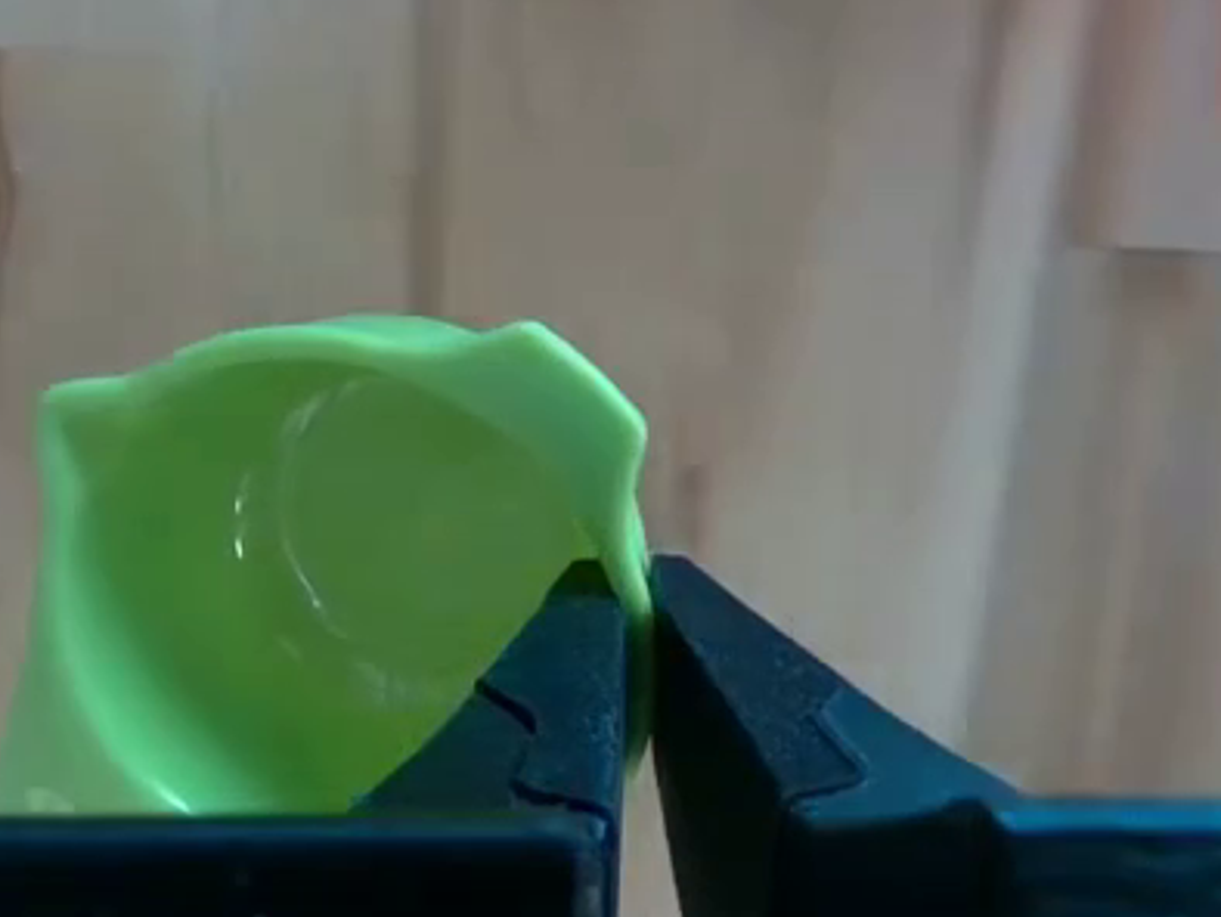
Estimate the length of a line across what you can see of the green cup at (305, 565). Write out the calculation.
Physical size ≈ 6.5 cm
Endpoints: (41, 565), (646, 565)
Apparent size = 646 - 41 = 605 px
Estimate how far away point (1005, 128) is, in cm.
14.2
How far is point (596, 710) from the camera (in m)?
0.070
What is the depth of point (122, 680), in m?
0.113
